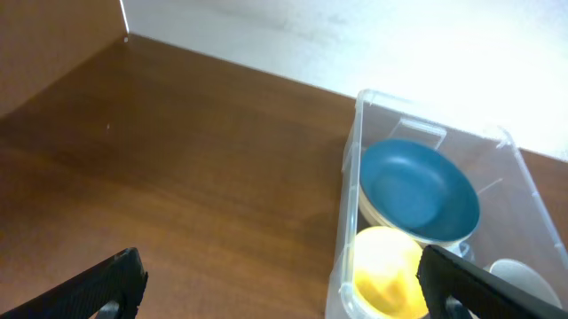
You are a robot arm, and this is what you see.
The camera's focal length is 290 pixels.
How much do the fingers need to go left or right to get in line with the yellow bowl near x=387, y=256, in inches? right by 5.8 in
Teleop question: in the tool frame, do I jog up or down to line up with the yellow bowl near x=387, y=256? down
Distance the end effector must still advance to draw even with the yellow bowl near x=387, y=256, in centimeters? 24.2 cm
